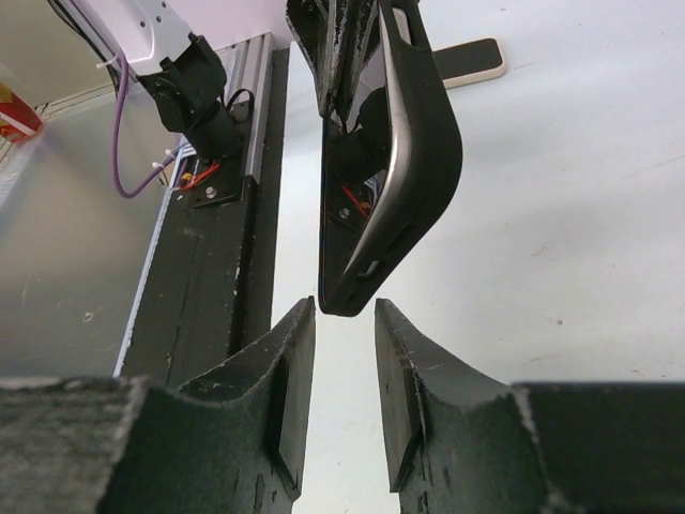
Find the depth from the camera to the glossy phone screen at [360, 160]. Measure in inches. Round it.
approx. 6 inches

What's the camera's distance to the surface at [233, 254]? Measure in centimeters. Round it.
approx. 45 centimeters

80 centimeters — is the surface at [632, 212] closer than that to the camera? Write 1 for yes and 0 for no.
1

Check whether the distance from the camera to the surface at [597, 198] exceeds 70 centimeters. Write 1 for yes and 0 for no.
0

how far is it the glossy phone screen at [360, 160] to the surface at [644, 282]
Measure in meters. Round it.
approx. 0.29 meters

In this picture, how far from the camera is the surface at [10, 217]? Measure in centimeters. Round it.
approx. 65 centimeters

